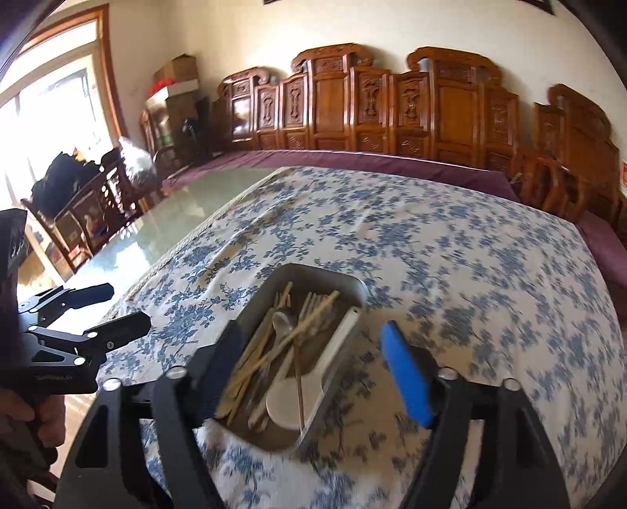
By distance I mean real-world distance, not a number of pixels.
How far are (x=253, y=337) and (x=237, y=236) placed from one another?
0.821 feet

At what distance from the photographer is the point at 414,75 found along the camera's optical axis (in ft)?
2.85

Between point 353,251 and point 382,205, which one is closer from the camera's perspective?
point 353,251

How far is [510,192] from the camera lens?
731 millimetres

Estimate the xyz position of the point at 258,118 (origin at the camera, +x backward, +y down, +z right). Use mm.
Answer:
(-1428, -1017, -372)

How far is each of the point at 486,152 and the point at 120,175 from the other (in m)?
1.94

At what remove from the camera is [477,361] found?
0.716ft

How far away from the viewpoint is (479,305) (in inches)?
10.86

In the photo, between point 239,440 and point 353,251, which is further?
point 353,251

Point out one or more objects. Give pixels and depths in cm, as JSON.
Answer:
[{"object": "white soup spoon", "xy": [314, 376], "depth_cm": 23.1}, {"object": "metal spoon", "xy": [284, 319], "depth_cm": 28.5}]

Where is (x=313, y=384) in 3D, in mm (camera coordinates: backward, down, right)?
(-223, 121, 2)

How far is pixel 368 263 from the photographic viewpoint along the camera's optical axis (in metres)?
0.37

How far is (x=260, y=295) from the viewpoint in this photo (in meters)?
0.28

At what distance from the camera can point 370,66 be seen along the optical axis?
3.118 feet

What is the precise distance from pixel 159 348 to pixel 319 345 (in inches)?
9.02

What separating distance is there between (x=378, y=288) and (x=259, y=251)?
8.67 inches

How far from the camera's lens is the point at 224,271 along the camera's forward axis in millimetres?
398

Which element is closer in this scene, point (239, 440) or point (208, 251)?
point (239, 440)
